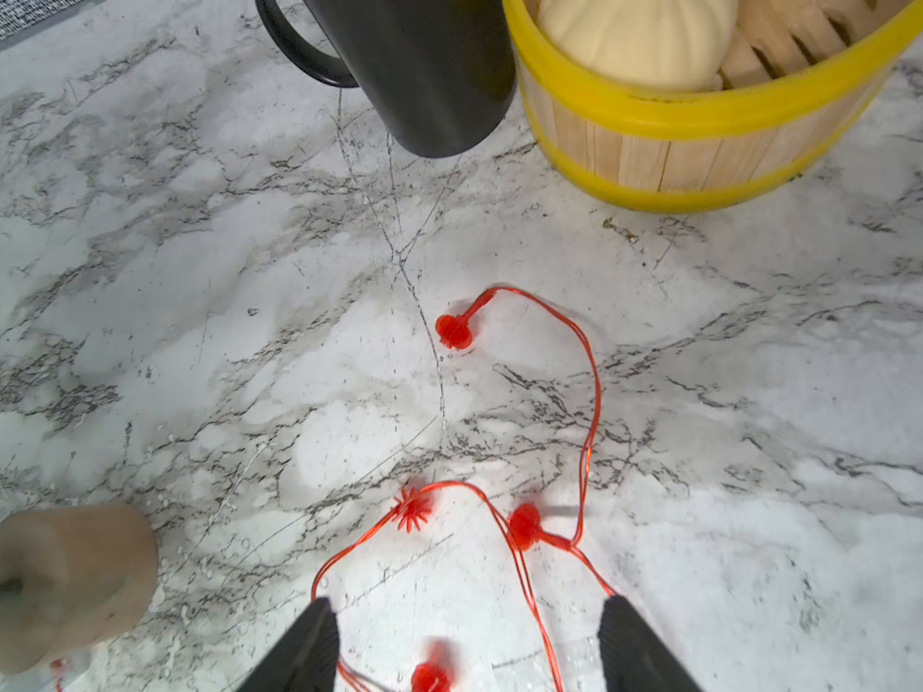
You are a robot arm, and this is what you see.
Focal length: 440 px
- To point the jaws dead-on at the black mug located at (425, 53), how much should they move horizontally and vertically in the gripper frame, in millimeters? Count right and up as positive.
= (-20, +121)
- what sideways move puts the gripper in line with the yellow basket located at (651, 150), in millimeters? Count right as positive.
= +70
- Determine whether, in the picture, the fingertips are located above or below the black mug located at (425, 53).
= below
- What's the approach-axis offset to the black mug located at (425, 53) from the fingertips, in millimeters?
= 163
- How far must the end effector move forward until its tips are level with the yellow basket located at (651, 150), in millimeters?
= 129
